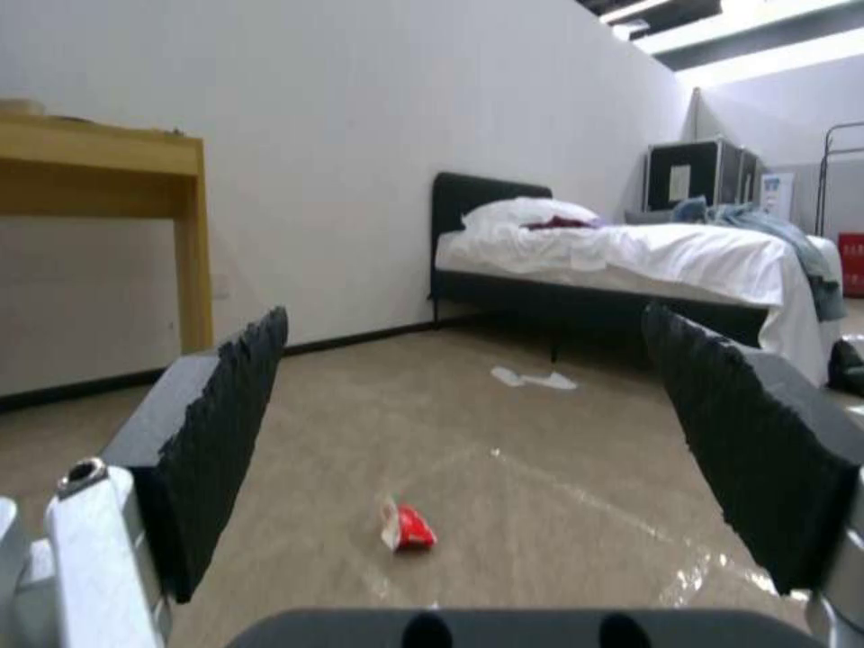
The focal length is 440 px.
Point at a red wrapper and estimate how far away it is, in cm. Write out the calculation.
Location: (406, 529)
Endpoints: (405, 505), (409, 546)
Apparent size = sqrt((409 - 405)^2 + (546 - 505)^2) = 41 px
True size: about 9.6 cm
Depth = focal length * true size / apparent size = 440 * 9.6 / 41 = 103.0 cm
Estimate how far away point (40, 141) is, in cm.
141.1
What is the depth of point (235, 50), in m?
2.123
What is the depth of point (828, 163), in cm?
451.8
